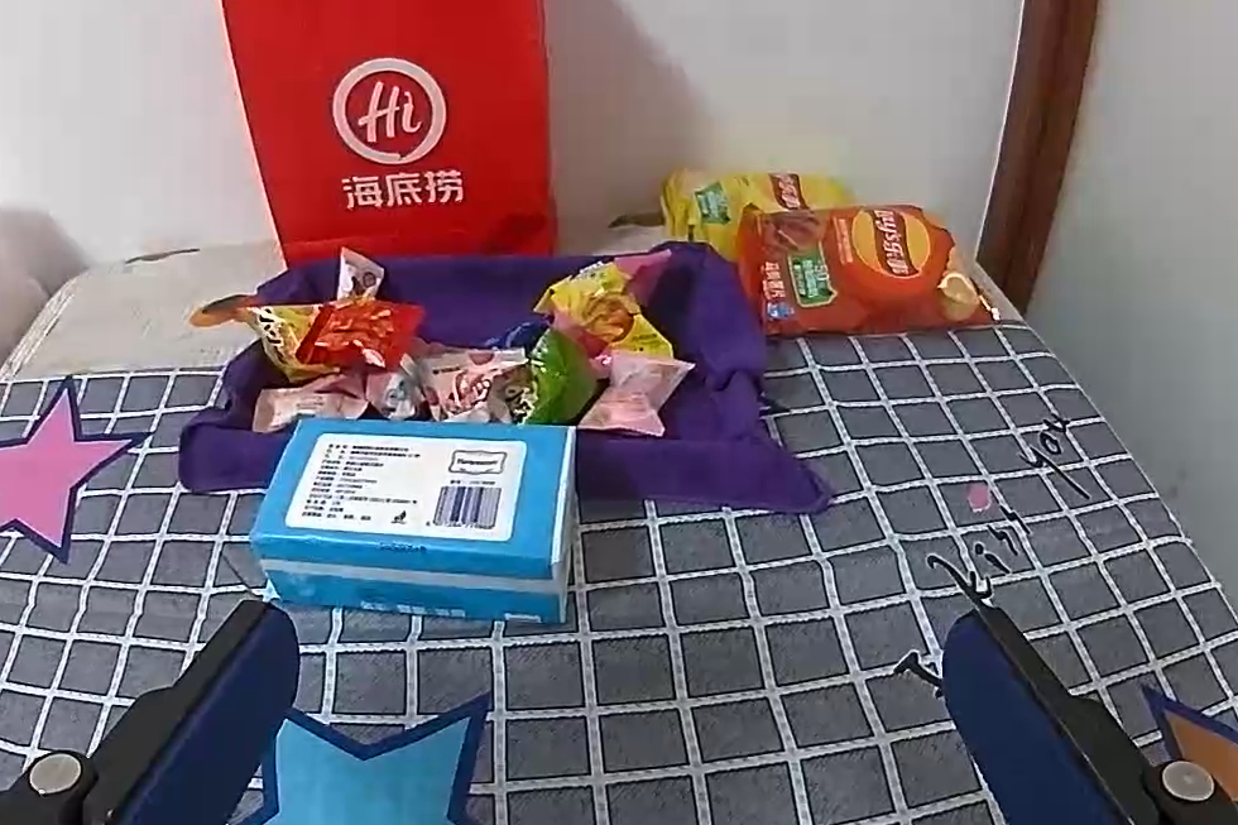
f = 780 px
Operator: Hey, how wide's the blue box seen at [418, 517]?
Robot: 10.0 cm wide.
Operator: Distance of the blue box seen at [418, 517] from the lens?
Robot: The blue box seen at [418, 517] sits about 35.6 cm away.
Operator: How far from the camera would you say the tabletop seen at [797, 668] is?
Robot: Roughly 35.5 cm from the viewpoint.
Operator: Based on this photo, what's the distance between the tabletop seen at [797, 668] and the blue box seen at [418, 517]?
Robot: About 19.6 cm apart.
